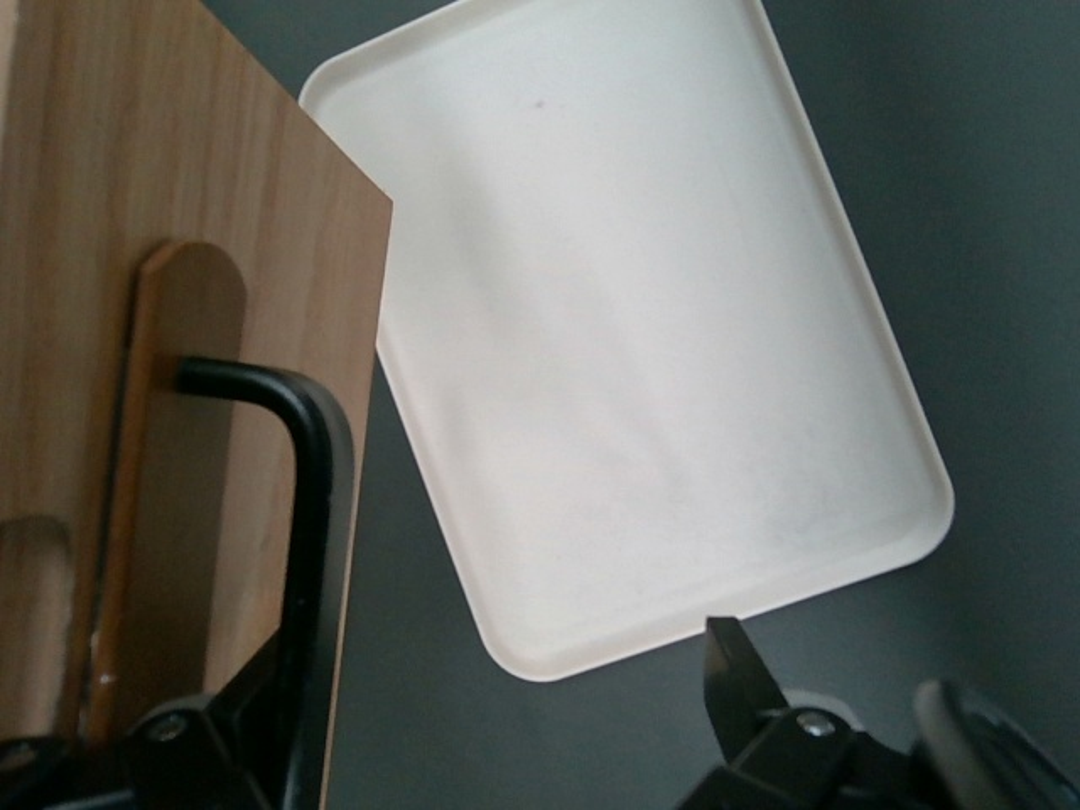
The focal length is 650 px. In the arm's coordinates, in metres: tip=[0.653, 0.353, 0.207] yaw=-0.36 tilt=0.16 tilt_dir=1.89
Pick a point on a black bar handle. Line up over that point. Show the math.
Black bar handle: at (314, 507)
Where the gripper would land: (573, 497)
Offset right in the image ~ -0.025 m
Offset up in the image ~ 0.035 m
Image right, in the arm's axes = (cos(yaw), sin(yaw)) = (cos(-0.36), sin(-0.36)) = (0.936, -0.352)
Image up, in the arm's axes = (-sin(yaw), cos(yaw)) = (0.352, 0.936)
Move = offset right * image right + offset up * image up = -0.025 * (0.936, -0.352) + 0.035 * (0.352, 0.936) = (-0.011, 0.042) m
New position = tip + move = (0.653, 0.353) + (-0.011, 0.042) = (0.642, 0.395) m
Length of the move = sqrt((-0.011)**2 + 0.042**2) = 0.043 m
Lined up to begin with (within 0.02 m)? 0.043 >= 0.02, so no
